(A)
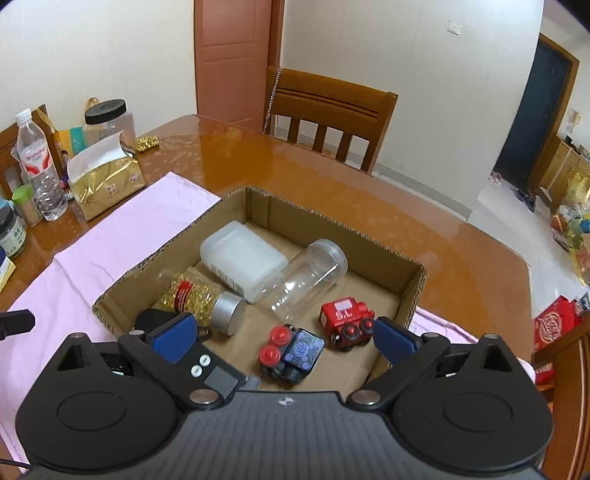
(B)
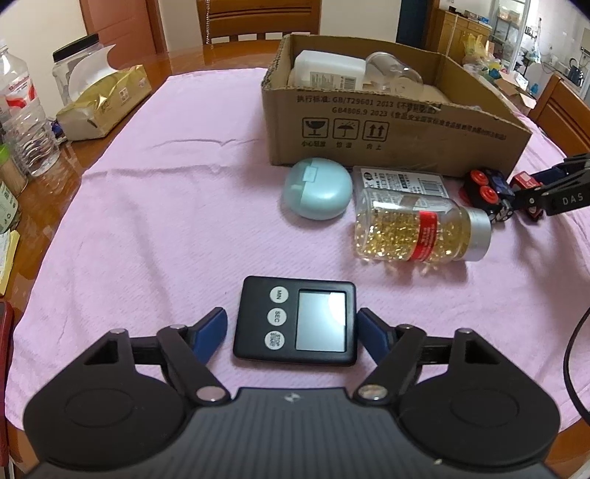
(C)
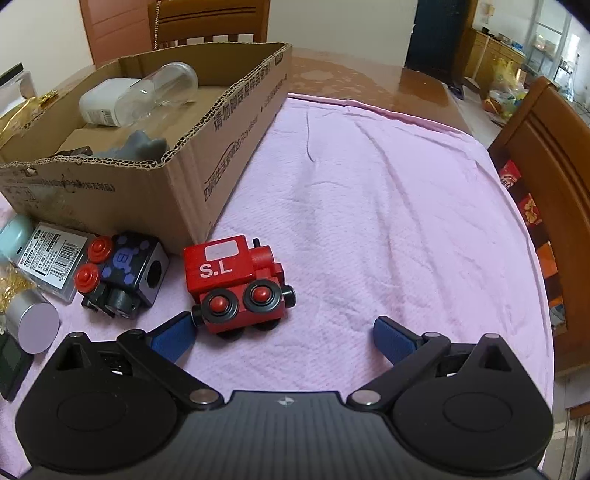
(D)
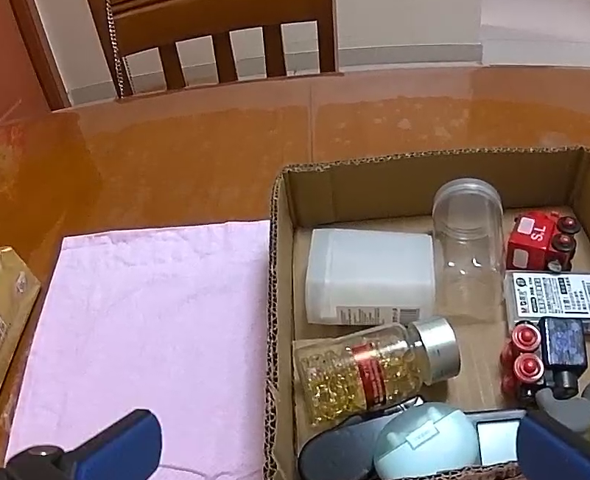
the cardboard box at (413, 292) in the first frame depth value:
0.27 m
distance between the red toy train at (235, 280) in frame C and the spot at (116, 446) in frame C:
0.10 m
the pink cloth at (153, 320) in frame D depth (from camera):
0.41 m
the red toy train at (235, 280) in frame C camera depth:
0.13 m
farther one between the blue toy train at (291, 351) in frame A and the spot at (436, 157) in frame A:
The spot at (436, 157) in frame A
